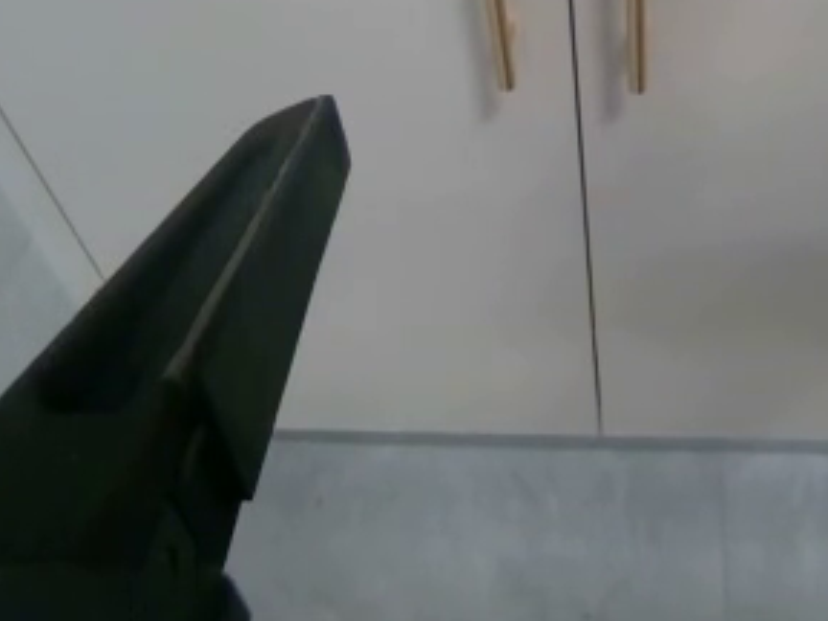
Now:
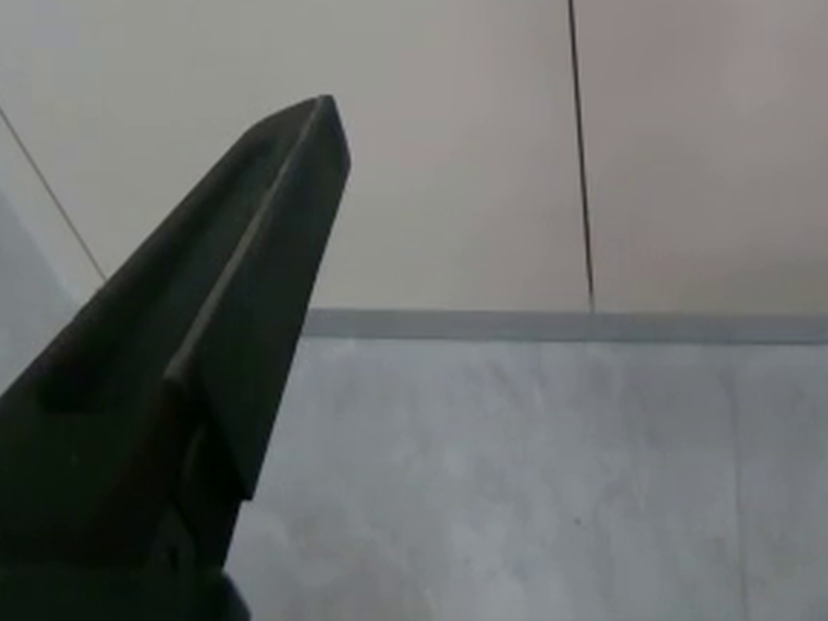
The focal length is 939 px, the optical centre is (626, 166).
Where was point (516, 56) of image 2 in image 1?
[539, 255]
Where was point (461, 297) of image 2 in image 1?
[488, 424]
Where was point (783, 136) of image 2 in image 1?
[760, 311]
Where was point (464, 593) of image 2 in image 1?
out of view
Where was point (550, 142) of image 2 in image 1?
[566, 314]
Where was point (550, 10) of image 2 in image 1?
[568, 225]
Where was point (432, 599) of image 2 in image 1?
out of view
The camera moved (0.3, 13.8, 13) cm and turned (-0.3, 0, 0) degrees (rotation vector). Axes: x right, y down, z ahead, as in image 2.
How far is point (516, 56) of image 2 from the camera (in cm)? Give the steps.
Same point in image 1: (539, 255)
Lens distortion: small
Corrected for the turn = (539, 255) rotated by (0.3, 0, 0) degrees = (539, 250)
Disparity in y = 250 − 56 = 194 px
Pixels from centre = 250 − 166 = 84 px
Depth = (focal length × move down − pixels from centre × move ahead) / disparity = (939 × 13.8 − 84 × 13) / 194 = (12958.2 − 1092) / 194 = 11866.2 / 194 = 61.2 cm
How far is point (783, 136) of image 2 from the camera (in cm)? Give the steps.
Same point in image 1: (760, 311)
Lens distortion: small
Corrected for the turn = (760, 311) rotated by (0.3, 0, 0) degrees = (760, 306)
Disparity in y = 306 − 136 = 170 px
Pixels from centre = 306 − 166 = 140 px
Depth = (focal length × move down − pixels from centre × move ahead) / disparity = (939 × 13.8 − 140 × 13) / 170 = (12958.2 − 1820) / 170 = 11138.2 / 170 = 65.5 cm
